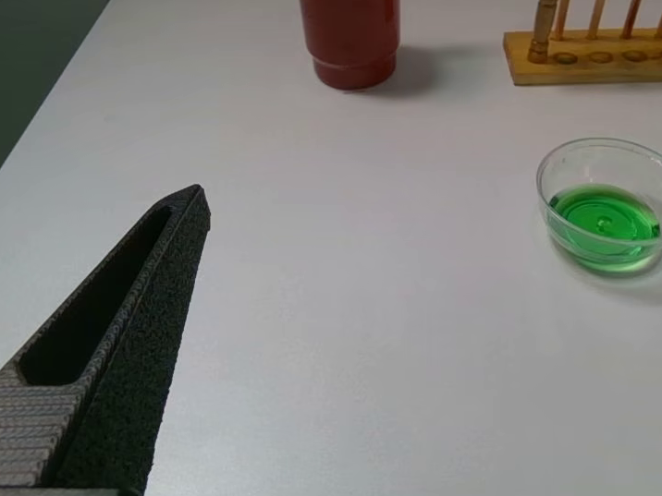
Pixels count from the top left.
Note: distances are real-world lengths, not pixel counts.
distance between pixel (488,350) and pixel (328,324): 90 millimetres
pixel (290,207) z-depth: 405 millimetres
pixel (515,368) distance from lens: 308 millimetres
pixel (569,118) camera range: 435 millimetres
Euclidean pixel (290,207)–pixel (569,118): 222 millimetres
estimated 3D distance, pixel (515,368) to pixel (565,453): 48 millimetres
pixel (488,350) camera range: 318 millimetres
